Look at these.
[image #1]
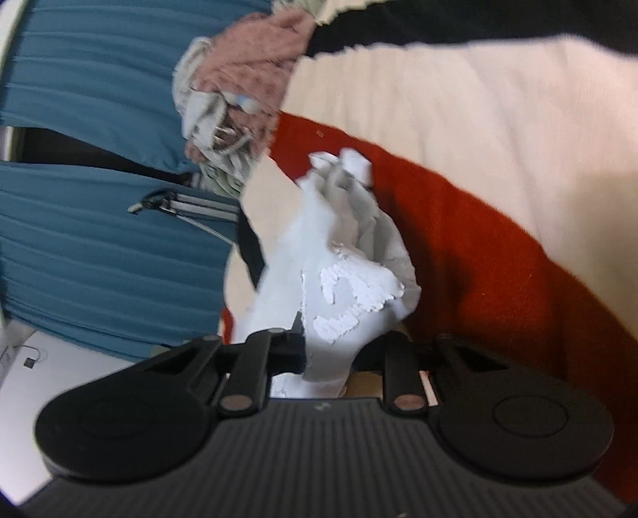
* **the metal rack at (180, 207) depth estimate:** 1.4 metres
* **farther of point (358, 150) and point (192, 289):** Point (192, 289)
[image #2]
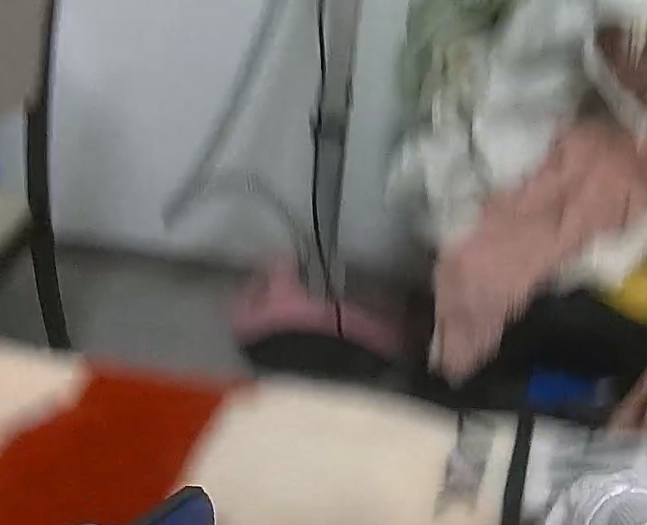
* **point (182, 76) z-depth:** 1.3 metres
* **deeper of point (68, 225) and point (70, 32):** Point (68, 225)
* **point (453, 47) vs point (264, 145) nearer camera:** Point (453, 47)
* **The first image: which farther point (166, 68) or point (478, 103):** Point (166, 68)
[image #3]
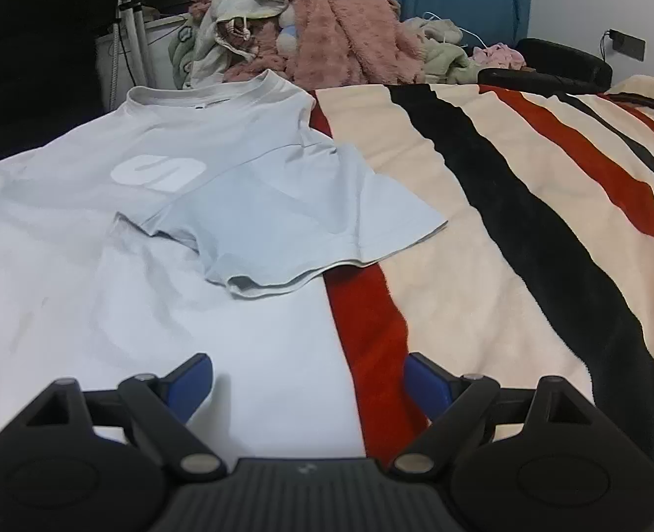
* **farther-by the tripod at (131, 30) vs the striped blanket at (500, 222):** 0.7 metres
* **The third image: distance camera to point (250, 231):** 0.3 metres
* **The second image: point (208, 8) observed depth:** 1.2 metres
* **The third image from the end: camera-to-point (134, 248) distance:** 1.6 metres
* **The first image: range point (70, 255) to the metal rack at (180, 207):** 1.0 metres
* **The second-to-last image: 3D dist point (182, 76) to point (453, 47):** 0.7 metres
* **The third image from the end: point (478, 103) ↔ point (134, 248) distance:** 2.0 metres
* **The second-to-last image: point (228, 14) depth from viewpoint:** 1.2 metres
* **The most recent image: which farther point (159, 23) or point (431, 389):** Point (159, 23)
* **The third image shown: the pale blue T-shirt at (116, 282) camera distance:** 0.2 metres
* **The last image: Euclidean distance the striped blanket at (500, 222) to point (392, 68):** 0.8 metres
